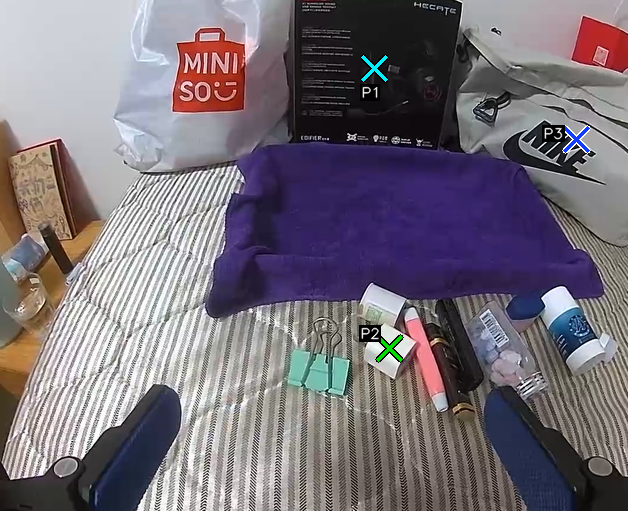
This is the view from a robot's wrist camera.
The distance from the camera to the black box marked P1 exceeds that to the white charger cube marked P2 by 17.9 cm.
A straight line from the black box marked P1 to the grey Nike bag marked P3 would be 27.1 cm long.
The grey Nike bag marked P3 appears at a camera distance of 34.8 cm.
